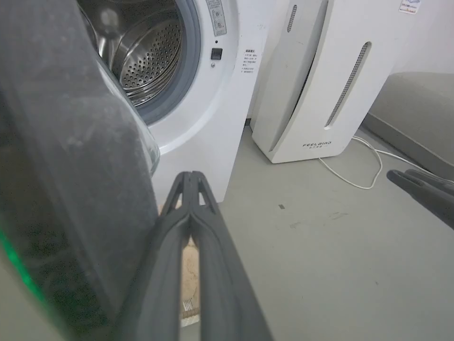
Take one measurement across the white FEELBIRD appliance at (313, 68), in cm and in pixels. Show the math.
Actual size: about 42.0 cm
Edges: (273, 53), (377, 93)
Size in the image = sqrt((377 - 273)^2 + (93 - 53)^2) = 111 px
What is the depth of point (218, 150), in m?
0.607
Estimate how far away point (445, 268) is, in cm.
67.6
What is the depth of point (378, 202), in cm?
87.6
